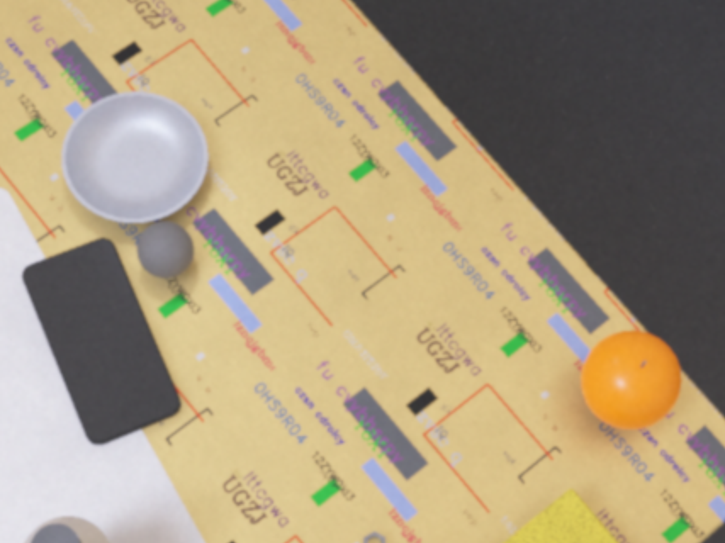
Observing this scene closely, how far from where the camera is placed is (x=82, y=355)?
3.580ft

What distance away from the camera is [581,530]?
1030 mm

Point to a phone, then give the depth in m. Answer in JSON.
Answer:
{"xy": [101, 341], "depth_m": 1.096}

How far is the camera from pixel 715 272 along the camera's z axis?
2.073 m

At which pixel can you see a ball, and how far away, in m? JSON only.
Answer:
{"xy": [165, 250], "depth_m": 1.090}

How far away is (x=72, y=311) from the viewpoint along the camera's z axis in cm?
110.3

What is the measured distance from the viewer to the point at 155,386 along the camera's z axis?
108.5 centimetres

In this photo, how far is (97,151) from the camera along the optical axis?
1.155m

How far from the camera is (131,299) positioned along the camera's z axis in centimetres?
110.9

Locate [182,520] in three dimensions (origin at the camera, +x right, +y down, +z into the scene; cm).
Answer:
(-13.0, 18.0, 105.9)

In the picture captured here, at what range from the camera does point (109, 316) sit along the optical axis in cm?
110.3

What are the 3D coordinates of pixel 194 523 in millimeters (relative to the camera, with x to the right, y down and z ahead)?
(-122, 182, 1059)
